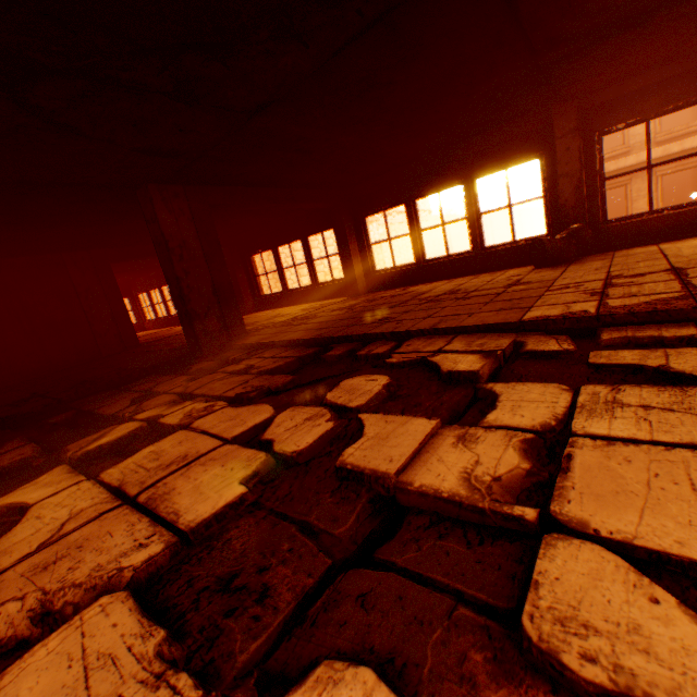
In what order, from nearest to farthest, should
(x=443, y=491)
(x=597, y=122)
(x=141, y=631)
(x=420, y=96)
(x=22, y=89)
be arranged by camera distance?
(x=141, y=631) → (x=443, y=491) → (x=22, y=89) → (x=420, y=96) → (x=597, y=122)

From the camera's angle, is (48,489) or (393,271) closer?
(48,489)

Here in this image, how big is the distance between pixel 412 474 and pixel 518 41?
4.70 meters

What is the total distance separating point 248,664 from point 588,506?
1062mm

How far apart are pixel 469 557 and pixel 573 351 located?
1.86 m

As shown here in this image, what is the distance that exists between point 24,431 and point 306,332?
3.41 metres

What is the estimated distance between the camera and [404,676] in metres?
0.79

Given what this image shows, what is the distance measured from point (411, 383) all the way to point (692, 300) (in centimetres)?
208

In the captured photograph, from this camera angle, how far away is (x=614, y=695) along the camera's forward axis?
2.18ft

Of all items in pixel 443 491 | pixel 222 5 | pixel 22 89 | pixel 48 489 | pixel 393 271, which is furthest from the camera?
pixel 393 271

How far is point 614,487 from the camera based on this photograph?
3.69 feet

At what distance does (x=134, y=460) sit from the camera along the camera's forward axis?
2080 millimetres

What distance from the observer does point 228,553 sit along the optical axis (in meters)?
1.26

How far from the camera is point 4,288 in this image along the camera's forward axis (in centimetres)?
761

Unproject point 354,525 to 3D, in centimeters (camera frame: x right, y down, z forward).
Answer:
(2, 68, 133)

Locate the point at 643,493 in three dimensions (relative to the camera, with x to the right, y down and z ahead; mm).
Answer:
(908, 448, 1074)

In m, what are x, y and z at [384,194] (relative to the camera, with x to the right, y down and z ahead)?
(0.88, -3.74, 8.45)

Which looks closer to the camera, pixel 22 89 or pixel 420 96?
pixel 22 89

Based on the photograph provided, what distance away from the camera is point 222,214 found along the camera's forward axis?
27.0 feet

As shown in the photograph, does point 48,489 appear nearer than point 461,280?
Yes

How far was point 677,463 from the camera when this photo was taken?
1162 mm

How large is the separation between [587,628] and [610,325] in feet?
8.16

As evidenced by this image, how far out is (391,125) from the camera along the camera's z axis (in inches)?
206
